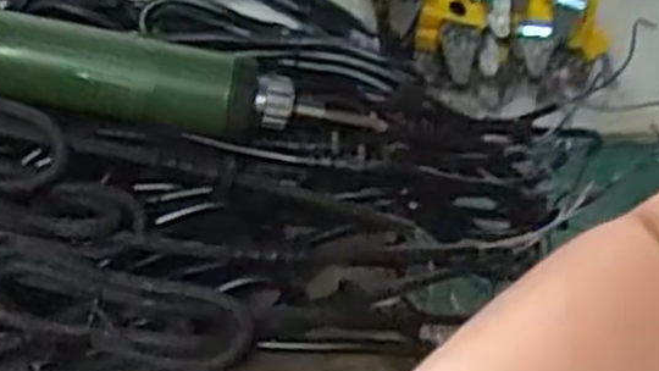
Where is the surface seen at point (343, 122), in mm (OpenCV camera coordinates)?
(7, -31, 482)

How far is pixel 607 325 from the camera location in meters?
0.297

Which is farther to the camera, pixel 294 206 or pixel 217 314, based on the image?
pixel 294 206

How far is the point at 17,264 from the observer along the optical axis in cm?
37.7

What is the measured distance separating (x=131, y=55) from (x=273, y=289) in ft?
0.403

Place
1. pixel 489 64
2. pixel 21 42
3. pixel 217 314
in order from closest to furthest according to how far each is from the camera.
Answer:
pixel 217 314, pixel 21 42, pixel 489 64

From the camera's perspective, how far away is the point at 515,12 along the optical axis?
60.49 inches

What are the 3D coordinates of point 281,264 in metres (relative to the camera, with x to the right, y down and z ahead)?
(-0.020, 0.034, 0.425)

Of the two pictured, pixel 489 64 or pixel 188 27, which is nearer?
pixel 188 27

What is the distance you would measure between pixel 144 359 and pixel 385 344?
0.103m

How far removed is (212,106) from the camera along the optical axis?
0.455 metres

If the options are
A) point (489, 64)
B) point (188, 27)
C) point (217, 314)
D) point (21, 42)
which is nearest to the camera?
point (217, 314)

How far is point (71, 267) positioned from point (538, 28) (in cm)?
131.9

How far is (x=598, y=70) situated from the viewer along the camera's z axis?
1.670 metres

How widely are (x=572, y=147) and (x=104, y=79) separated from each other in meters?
0.260

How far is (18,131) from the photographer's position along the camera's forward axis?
40.2 cm

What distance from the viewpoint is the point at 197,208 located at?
439mm

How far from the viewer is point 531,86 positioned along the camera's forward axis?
1.660m

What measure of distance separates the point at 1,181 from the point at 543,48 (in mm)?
1338

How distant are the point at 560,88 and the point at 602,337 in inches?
55.92

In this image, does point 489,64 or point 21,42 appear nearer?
point 21,42

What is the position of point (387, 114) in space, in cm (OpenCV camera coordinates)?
(3.0, -3.7, 49.9)

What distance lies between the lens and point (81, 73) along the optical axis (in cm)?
44.0
